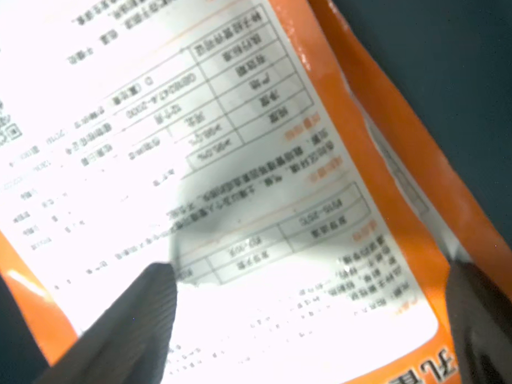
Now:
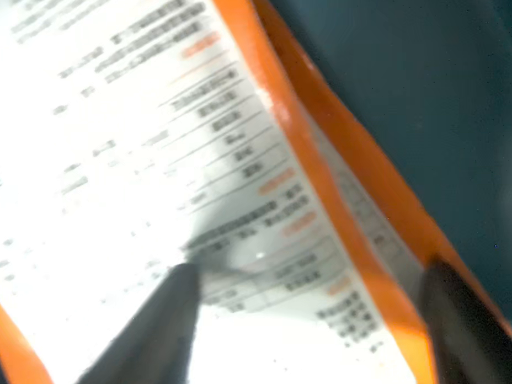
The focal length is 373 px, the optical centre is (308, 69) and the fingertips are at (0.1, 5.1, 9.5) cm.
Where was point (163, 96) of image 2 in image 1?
[186, 40]
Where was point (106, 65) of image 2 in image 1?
[126, 9]
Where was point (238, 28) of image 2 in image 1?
out of view
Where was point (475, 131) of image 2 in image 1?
[488, 109]
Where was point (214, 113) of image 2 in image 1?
[239, 57]
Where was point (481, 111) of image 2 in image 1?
[496, 91]
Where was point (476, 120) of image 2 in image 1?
[490, 99]
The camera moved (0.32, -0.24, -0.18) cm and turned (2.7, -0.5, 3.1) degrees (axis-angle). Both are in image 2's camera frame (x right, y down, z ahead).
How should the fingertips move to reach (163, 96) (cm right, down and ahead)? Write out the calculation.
Same point in image 1: (186, 40)
Lens distortion: small, but non-square pixels can throw off triangulation
Depth ≈ 8.8 cm
Right of the camera = (x − centre x) × depth / focal length = (163 − 308) × 8.8 / 373 = -3.4 cm
Down from the camera = (y − centre y) × depth / focal length = (96 − 69) × 8.8 / 373 = 0.6 cm
From the fingertips = (right, down, depth) − fingertips = (-3.4, 0.6, 8.8) − (0.1, 5.1, 9.5) = (-3.5, -4.5, -0.7) cm
Between the fingers? no
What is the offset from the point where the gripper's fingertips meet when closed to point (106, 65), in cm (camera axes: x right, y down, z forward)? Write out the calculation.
Same point in image 1: (126, 9)
Lens distortion: small, but non-square pixels can throw off triangulation
Depth ≈ 8.7 cm
Right of the camera = (x − centre x) × depth / focal length = (106 − 308) × 8.7 / 373 = -4.7 cm
Down from the camera = (y − centre y) × depth / focal length = (65 − 69) × 8.7 / 373 = -0.1 cm
From the fingertips = (right, down, depth) − fingertips = (-4.7, -0.1, 8.7) − (0.1, 5.1, 9.5) = (-4.8, -5.2, -0.8) cm
Between the fingers? no
